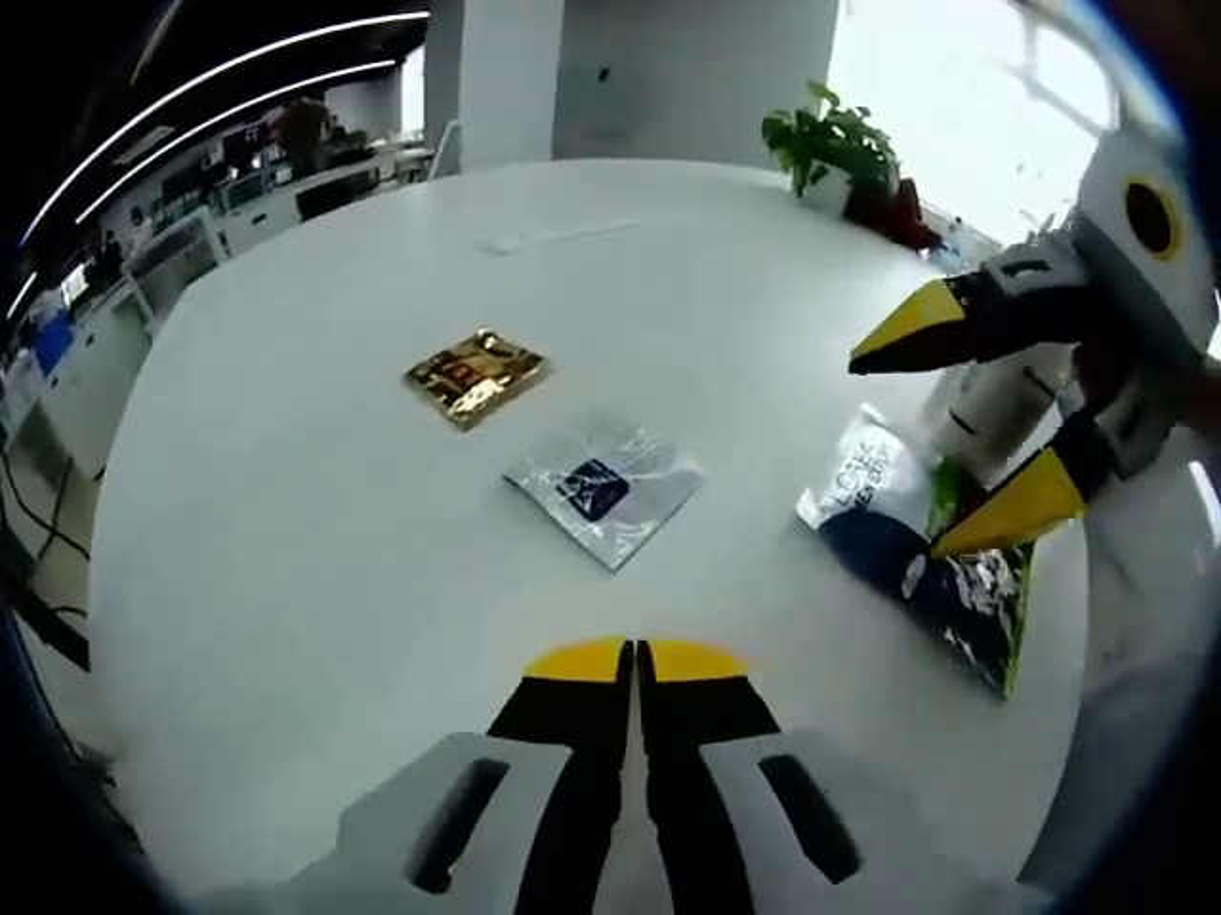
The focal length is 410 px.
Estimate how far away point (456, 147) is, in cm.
179.7
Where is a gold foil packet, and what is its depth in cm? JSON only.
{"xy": [474, 374], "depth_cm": 20.4}
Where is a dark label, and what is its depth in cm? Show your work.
Pixel: (603, 485)
Opposite edges: (574, 468), (613, 508)
Apparent size = √((613 - 574)² + (508 - 468)²) = 56 px
Real size ≈ 2.4 cm
Distance = focal length · real size / apparent size = 410 · 2.4 / 56 = 17.6 cm
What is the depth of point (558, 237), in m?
0.36
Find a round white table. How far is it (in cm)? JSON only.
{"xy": [287, 496], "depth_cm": 14.3}
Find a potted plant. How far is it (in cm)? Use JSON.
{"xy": [834, 147], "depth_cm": 61.2}
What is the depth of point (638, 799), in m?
0.09
